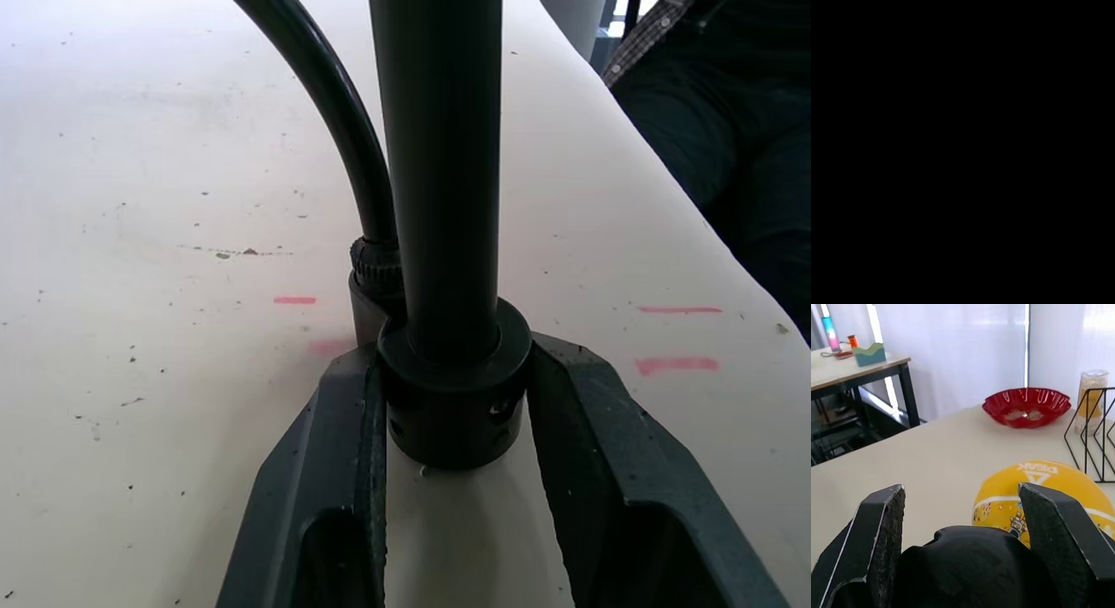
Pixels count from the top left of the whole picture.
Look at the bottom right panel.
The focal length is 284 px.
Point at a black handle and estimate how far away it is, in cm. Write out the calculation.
Location: (969, 587)
Edge pixels: (894, 588), (1053, 588)
Size in the image = 1053 - 894 = 159 px
Actual size ≈ 4.1 cm
Distance = focal length · actual size / size in the image = 284 · 4.1 / 159 = 7.3 cm
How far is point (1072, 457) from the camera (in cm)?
58.0
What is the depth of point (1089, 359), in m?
0.767
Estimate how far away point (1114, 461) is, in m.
0.550
